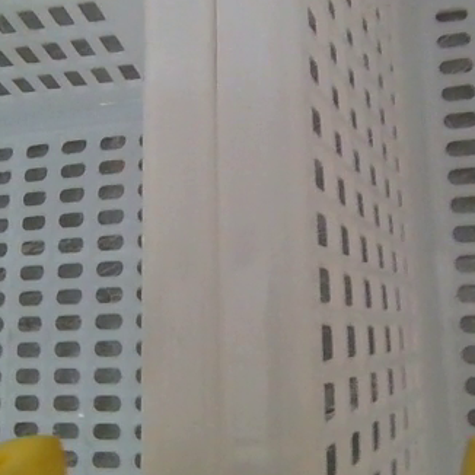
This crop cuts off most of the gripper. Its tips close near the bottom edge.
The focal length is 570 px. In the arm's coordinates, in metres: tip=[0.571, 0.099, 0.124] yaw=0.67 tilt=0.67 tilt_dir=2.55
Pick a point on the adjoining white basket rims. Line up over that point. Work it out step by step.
Adjoining white basket rims: pixel (213, 265)
Spot straight below the gripper: (264, 461)
Offset right in the image ≈ -0.007 m
Offset up in the image ≈ 0.032 m
Image right, in the arm's axes = (cos(yaw), sin(yaw)) = (cos(0.67), sin(0.67)) = (0.784, 0.621)
Image up, in the arm's axes = (-sin(yaw), cos(yaw)) = (-0.621, 0.784)
Move = offset right × image right + offset up × image up = -0.007 × (0.784, 0.621) + 0.032 × (-0.621, 0.784) = (-0.025, 0.021) m
Goal = tip + move = (0.571, 0.099) + (-0.025, 0.021) = (0.546, 0.120) m
Length of the move = √((-0.025)² + 0.021²) = 0.033 m
Lined up before moving (within 0.02 m)? 0.033 ≥ 0.02, so no
